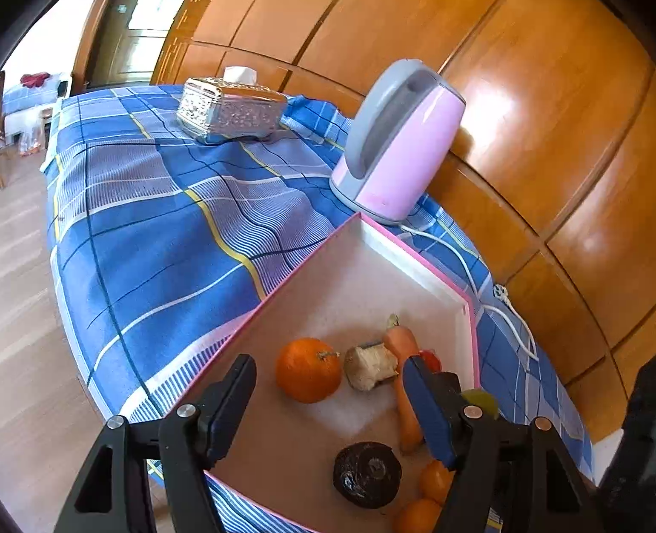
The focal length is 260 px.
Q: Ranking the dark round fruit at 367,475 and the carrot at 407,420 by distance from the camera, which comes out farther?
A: the carrot
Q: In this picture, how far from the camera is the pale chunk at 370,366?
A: 16 centimeters
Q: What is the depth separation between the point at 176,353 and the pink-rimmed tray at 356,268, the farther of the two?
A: 15 centimeters
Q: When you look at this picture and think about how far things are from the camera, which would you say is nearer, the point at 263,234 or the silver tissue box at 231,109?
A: the point at 263,234
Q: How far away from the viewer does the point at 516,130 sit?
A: 38 centimeters
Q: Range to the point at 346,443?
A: 14 centimeters
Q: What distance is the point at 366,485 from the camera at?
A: 10 centimeters
